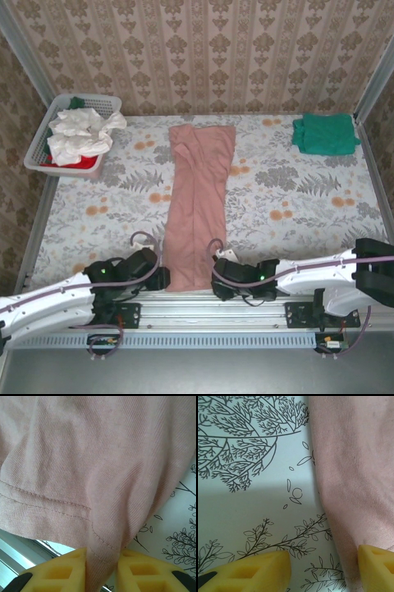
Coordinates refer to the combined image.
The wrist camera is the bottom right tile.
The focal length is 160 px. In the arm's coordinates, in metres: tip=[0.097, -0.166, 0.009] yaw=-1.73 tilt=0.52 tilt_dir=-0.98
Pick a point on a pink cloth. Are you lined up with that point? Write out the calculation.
Pink cloth: at (379, 465)
Spot straight below the gripper: (320, 549)
Error right in the image ≈ 0.042 m
Error up in the image ≈ 0.050 m
Image right, in the arm's axes = (cos(yaw), sin(yaw)) = (cos(-1.73), sin(-1.73)) = (-0.159, -0.987)
Image up, in the arm's axes = (-sin(yaw), cos(yaw)) = (0.987, -0.159)
Move = error right × image right + error up × image up = 0.042 × (-0.159, -0.987) + 0.050 × (0.987, -0.159) = (0.043, -0.049) m
Goal = tip + move = (0.097, -0.166) + (0.043, -0.049) = (0.140, -0.215) m
Length of the move = √(0.043² + (-0.049)²) = 0.065 m
Lined up (within 0.02 m)? 0.065 ≥ 0.02, so no
